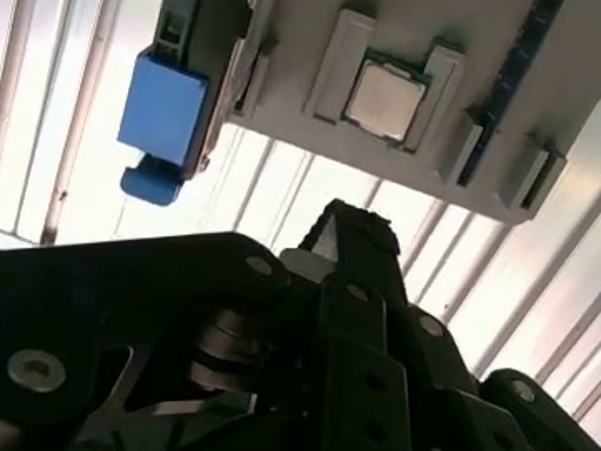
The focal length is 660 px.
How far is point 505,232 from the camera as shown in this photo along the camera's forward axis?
37.8 cm

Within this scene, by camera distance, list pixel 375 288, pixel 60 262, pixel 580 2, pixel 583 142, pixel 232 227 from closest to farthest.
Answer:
pixel 60 262, pixel 375 288, pixel 580 2, pixel 583 142, pixel 232 227

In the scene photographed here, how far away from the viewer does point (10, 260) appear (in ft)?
0.291

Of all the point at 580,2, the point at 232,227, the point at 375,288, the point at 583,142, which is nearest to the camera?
the point at 375,288

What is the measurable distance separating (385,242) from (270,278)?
5.8cm

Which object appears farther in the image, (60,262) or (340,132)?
(340,132)

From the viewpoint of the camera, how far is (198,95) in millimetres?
189

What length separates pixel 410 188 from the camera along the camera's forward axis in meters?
0.368

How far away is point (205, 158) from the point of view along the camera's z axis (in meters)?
0.211

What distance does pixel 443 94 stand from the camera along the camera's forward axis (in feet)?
1.077

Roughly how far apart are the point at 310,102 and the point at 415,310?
215mm

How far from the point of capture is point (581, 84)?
13.14 inches

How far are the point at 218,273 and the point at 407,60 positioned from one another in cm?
24.9

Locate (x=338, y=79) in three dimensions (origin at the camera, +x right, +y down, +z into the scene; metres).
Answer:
(0.019, -0.071, 0.330)

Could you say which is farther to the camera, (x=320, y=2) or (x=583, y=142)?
(x=583, y=142)

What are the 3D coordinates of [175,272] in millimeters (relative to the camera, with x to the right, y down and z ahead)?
(-20, 7, 104)

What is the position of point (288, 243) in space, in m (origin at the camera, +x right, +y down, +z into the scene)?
(-0.007, 0.011, 0.388)

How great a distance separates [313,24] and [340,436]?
0.902 feet

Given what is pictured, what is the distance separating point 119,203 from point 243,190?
0.073 m

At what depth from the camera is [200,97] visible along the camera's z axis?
190mm

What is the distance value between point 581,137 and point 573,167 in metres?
0.017

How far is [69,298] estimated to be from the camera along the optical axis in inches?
3.44

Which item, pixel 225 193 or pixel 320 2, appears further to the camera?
pixel 225 193
